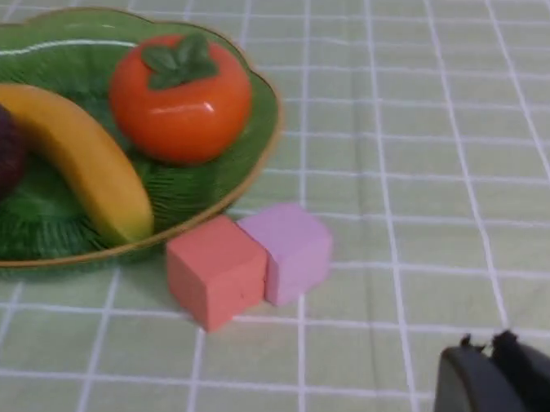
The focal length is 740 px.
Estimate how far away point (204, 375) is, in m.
0.330
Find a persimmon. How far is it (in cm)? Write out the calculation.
Location: (178, 89)
Opposite edges: (132, 49), (229, 145)
Span in the image = √((229 − 132)² + (145 − 49)²) = 136 px
Physical span ≈ 7.7 cm
Distance from the camera = focal length × physical span ÷ span in the image = 740 × 7.7 ÷ 136 = 41.9 cm
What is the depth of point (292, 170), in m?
0.440
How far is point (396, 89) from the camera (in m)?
0.497
